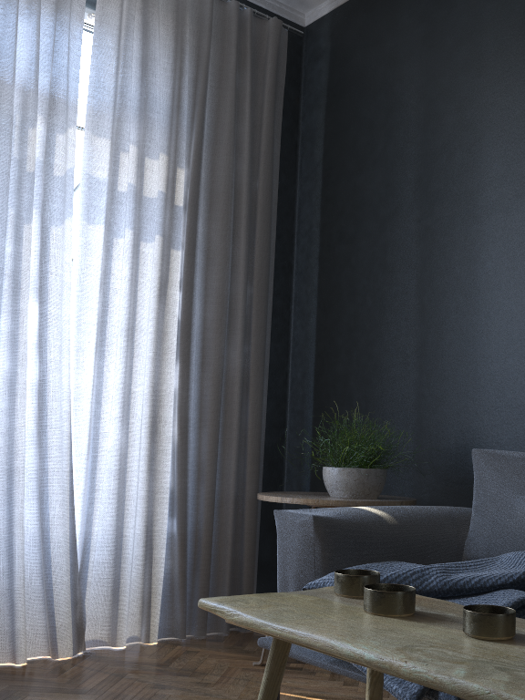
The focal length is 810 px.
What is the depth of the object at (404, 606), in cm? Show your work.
Edges: (333, 582), (515, 628)
True size ≈ 25.6 cm
Apparent size = √((515 - 333)² + (628 - 582)²) = 188 px
Depth = focal length · true size / apparent size = 810 · 25.6 / 188 = 110.3 cm
